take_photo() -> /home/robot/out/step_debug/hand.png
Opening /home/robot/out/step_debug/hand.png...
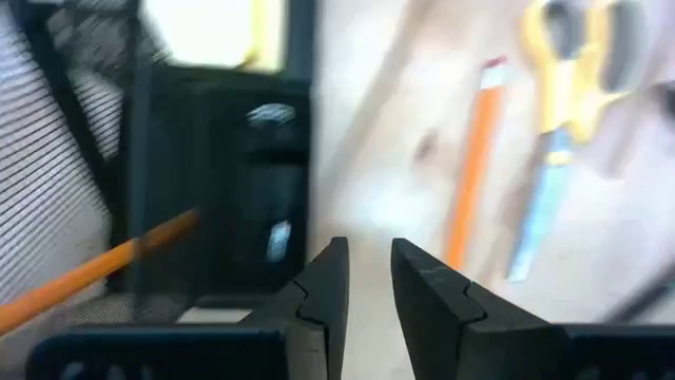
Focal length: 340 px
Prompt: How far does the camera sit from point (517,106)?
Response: 20.9 centimeters.

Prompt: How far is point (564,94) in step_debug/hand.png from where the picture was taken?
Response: 21.2 centimeters.

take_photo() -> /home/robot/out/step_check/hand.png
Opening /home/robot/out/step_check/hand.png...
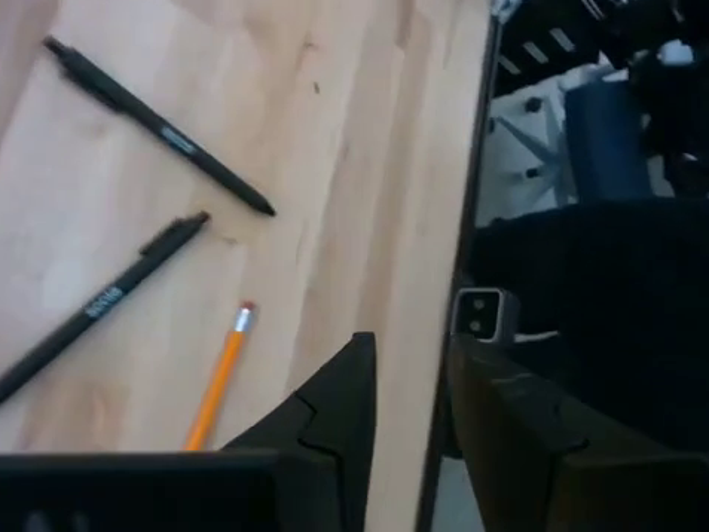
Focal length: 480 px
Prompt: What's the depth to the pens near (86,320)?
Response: 22.3 centimeters.

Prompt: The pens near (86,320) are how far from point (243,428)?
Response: 10.2 centimeters.

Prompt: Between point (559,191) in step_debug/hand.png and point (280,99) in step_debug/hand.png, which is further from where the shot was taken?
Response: Point (559,191) in step_debug/hand.png.

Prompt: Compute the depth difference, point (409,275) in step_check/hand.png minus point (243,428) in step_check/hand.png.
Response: 8.7 centimeters.

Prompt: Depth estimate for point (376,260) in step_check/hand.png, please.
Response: 34.0 centimeters.

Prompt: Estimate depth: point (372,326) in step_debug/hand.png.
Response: 19.4 centimeters.

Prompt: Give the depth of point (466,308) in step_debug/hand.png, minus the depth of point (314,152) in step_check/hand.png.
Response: -25.0 centimeters.

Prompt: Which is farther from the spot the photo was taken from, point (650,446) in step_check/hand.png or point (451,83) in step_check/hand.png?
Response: Point (451,83) in step_check/hand.png.

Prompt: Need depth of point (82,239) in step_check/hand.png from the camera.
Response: 22.8 centimeters.

